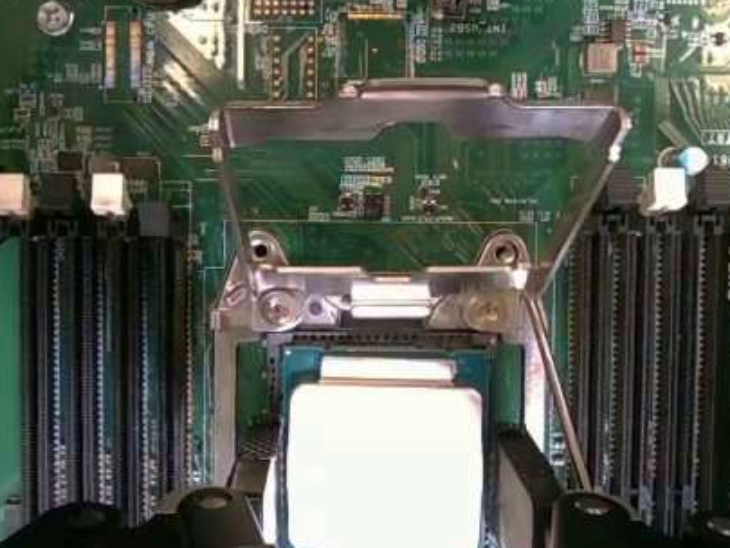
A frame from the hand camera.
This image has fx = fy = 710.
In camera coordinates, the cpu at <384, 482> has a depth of 0.15 m.
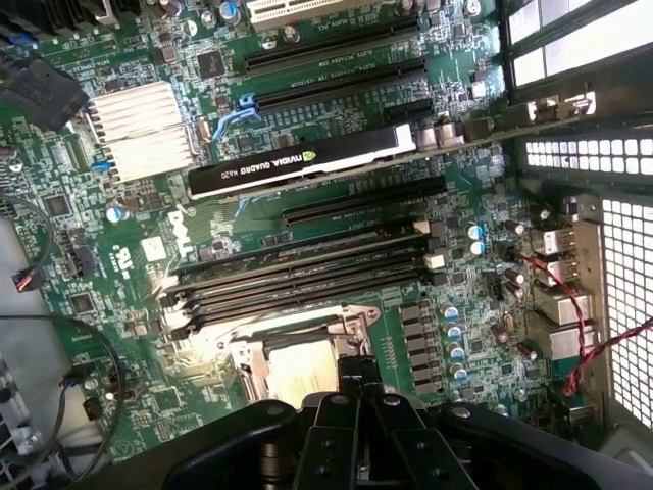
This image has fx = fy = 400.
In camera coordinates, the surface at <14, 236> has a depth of 0.24 m.
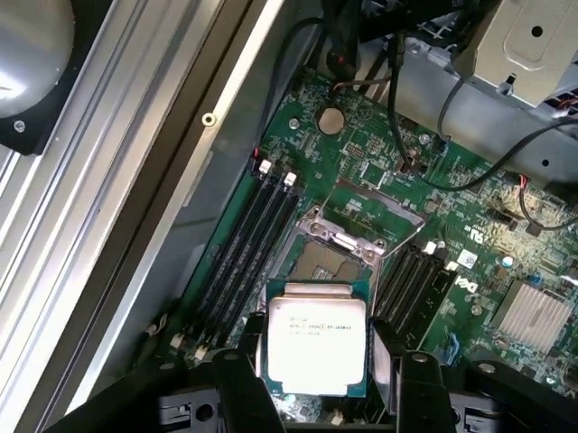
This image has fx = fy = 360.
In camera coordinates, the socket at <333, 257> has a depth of 0.27 m.
